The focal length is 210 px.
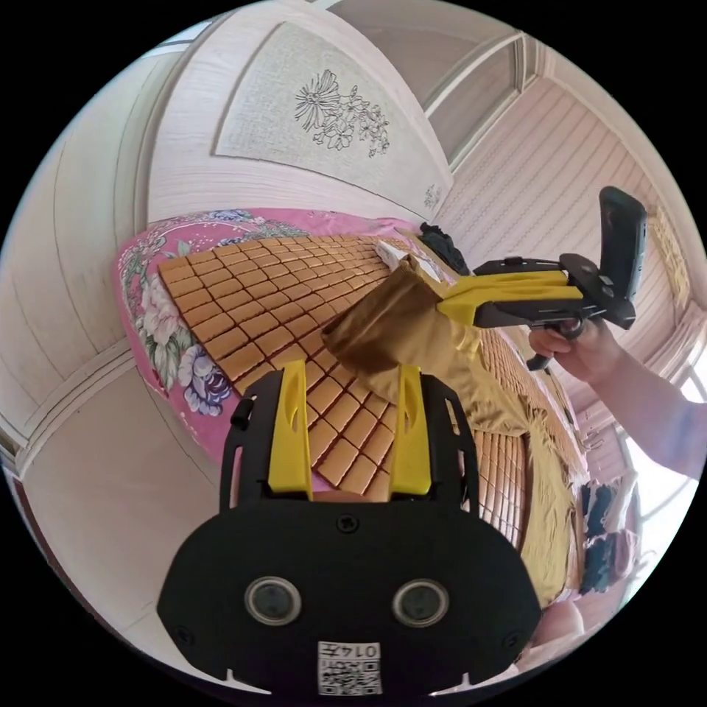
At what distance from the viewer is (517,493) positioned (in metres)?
0.229

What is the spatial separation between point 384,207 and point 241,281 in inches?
31.18

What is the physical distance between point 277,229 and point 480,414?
0.477 meters

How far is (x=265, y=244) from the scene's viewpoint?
10.38 inches

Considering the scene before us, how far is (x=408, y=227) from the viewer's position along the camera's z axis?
1.037 m

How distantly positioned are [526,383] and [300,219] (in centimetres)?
84.2

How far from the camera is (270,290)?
0.218 meters

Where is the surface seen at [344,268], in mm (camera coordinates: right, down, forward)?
(-22, -158, 335)

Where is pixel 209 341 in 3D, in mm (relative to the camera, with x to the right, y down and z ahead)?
(-125, -16, 149)

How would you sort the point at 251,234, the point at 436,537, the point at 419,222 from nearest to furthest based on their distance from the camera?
1. the point at 436,537
2. the point at 251,234
3. the point at 419,222

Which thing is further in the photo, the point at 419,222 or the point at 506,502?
the point at 419,222

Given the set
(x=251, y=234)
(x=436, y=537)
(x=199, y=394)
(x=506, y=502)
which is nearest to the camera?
(x=436, y=537)

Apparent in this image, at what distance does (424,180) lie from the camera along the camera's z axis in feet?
2.559

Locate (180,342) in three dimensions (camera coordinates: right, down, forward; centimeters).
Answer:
(-15.6, -1.6, 14.3)

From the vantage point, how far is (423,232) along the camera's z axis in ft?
4.109

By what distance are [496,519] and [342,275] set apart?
417 mm

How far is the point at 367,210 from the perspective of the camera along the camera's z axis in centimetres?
65.6

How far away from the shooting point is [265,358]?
0.556ft

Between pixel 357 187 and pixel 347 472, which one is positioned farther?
pixel 357 187

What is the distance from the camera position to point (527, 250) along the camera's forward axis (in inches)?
45.56

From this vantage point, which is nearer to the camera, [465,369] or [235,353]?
[235,353]

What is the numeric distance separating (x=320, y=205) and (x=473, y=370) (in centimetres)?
55.4

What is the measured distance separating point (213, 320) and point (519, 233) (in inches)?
76.65
